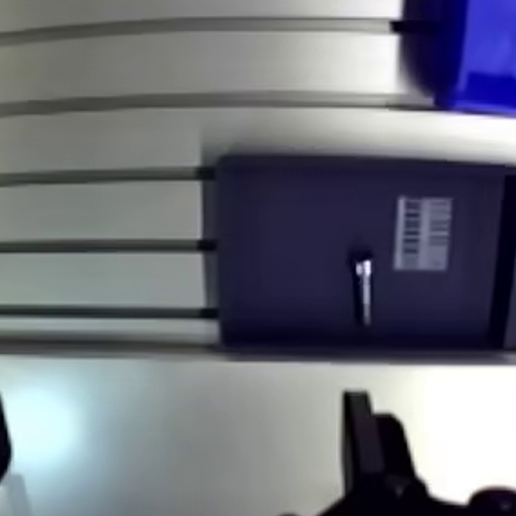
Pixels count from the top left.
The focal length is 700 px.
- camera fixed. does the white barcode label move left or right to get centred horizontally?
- left
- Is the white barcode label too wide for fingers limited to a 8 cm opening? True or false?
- false
